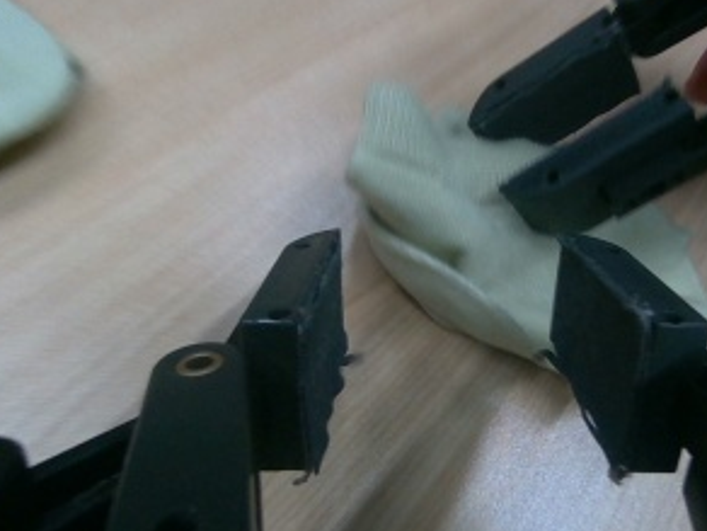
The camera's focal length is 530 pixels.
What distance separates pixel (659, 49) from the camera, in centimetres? 11.8
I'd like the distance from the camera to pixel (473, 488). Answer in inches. 4.0
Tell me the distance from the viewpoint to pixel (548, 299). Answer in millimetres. 105
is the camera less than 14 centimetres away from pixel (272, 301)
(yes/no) Yes.
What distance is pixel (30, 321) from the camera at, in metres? 0.110
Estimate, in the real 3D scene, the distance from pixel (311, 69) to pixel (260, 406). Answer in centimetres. 11.6
